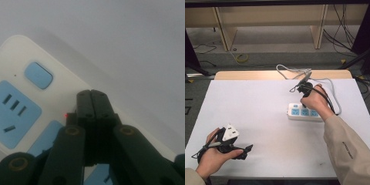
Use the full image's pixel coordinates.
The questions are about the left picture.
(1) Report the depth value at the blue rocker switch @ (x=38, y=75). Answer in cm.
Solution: Maybe 10.5 centimetres.
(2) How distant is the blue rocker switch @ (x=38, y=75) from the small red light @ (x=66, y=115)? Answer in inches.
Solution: 1.2 inches or so.
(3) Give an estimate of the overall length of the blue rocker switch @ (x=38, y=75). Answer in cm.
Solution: That's around 1.8 centimetres.
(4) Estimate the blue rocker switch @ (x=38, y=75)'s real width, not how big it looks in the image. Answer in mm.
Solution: Roughly 11 millimetres.
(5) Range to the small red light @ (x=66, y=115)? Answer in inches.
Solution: The camera is 4.2 inches from the small red light @ (x=66, y=115).
